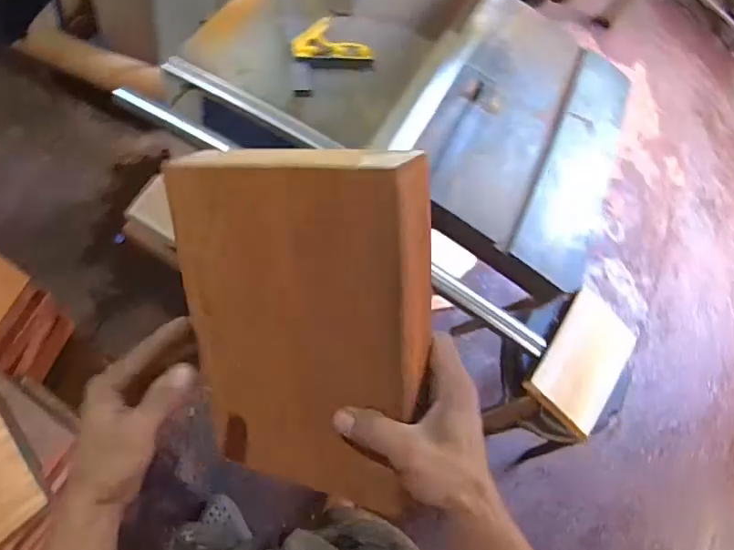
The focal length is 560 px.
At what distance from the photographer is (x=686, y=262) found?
6.395ft

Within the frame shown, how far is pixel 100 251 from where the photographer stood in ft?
4.79

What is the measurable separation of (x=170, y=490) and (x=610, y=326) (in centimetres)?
109.0

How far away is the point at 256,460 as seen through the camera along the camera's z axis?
463 millimetres

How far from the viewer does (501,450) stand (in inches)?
56.98

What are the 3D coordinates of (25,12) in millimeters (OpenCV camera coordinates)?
(-1008, -862, 1378)

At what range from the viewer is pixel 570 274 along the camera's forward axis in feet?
2.34

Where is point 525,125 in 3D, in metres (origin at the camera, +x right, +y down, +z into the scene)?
(0.230, -0.212, 0.760)

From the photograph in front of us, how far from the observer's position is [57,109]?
147.5cm

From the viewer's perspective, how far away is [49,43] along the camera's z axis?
142.7 cm

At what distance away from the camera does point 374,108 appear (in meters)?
0.70

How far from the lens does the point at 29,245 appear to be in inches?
55.06

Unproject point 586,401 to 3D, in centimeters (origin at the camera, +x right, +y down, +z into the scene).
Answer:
(46.6, 24.9, 109.0)
